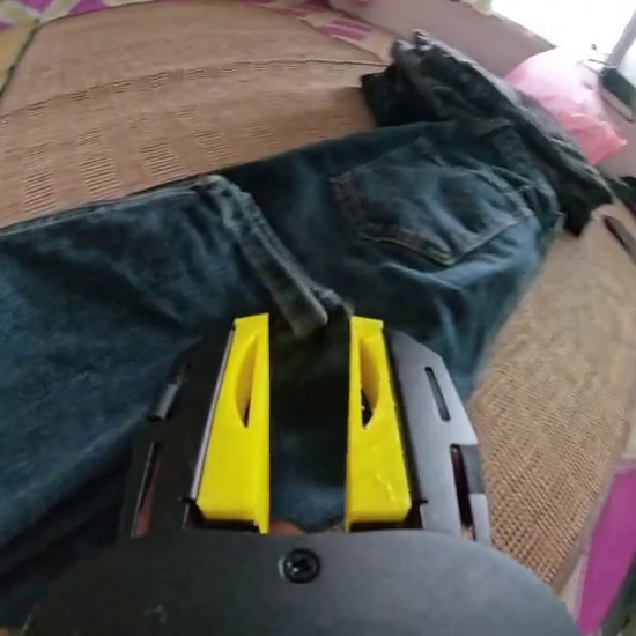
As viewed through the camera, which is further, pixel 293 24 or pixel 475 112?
pixel 293 24

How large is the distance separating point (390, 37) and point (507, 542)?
1899 millimetres

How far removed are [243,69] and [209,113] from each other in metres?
0.259

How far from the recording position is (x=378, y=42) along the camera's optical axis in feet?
3.571

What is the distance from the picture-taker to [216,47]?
2.169 ft

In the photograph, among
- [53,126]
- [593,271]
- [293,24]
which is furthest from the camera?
[293,24]

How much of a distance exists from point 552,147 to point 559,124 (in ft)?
0.955

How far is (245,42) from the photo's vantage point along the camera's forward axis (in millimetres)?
731

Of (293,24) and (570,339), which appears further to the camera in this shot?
(293,24)

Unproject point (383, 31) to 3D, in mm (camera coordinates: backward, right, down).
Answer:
(-1325, 359, -1522)

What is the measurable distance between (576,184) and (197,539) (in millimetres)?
782

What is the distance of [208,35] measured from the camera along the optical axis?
2.399ft

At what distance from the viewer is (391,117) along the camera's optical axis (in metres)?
0.535

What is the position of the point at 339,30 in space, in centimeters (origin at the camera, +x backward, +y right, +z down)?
(-107.7, 10.0, -122.8)

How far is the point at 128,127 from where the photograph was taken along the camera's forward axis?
1.278 ft

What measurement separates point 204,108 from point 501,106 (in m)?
0.524

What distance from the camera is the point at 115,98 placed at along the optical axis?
1.418 ft

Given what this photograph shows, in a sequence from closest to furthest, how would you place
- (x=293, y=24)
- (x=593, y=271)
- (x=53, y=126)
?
(x=53, y=126) → (x=593, y=271) → (x=293, y=24)

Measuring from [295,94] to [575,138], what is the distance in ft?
2.650

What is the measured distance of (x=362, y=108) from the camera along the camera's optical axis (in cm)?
57.8

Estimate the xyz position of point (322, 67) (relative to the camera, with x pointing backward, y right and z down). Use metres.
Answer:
(-0.690, 0.014, -0.637)

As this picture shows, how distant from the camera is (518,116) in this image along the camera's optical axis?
18.60 inches
